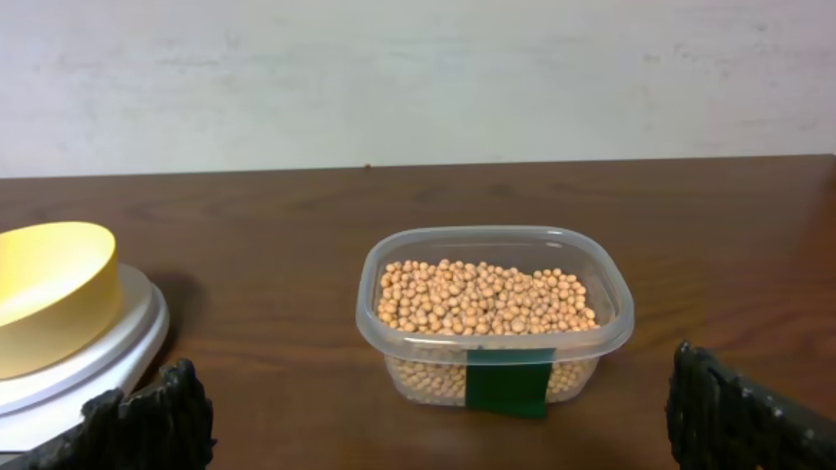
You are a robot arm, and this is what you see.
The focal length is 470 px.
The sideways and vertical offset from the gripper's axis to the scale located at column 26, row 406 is 23.5 centimetres to the left and 13.1 centimetres down.
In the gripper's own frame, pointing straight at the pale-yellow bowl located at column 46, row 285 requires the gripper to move down.
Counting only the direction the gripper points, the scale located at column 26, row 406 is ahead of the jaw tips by 13.1 centimetres.
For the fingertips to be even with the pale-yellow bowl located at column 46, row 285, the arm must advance 21.2 centimetres.
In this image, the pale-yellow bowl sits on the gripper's left.
